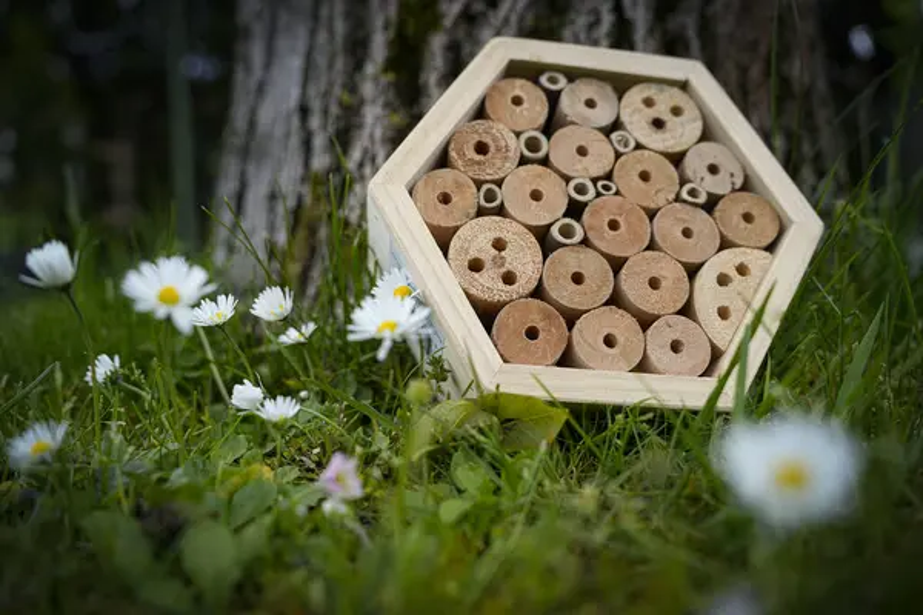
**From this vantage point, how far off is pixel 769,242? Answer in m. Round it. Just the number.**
0.39

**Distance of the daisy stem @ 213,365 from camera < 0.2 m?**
No.

